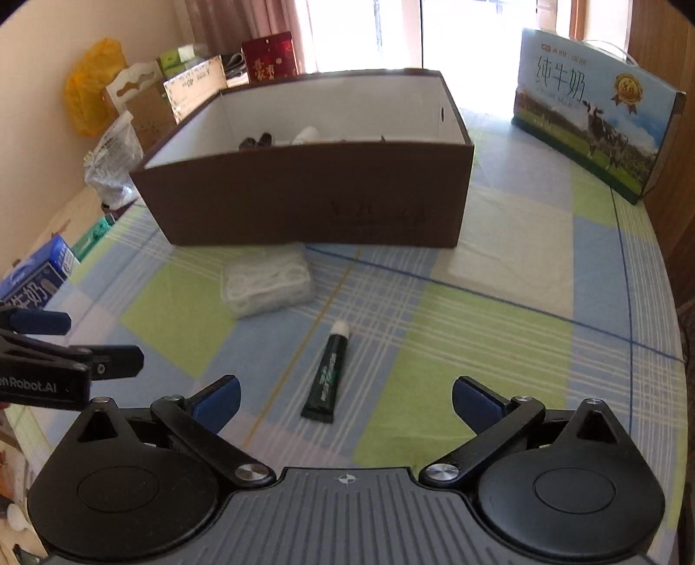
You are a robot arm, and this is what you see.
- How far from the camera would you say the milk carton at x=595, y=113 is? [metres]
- From where the picture was taken, the milk carton at x=595, y=113 is about 0.313 m away.
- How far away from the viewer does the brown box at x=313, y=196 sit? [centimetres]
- In this image, the depth of the brown box at x=313, y=196 is roughly 28.4 cm.
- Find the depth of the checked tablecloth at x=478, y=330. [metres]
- The checked tablecloth at x=478, y=330 sits 0.261 m from the camera.
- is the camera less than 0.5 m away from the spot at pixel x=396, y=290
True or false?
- true
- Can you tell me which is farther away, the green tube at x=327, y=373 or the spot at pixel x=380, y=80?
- Of the two, the green tube at x=327, y=373 and the spot at pixel x=380, y=80, the farther is the spot at pixel x=380, y=80.
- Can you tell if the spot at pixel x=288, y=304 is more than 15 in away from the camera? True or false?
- false
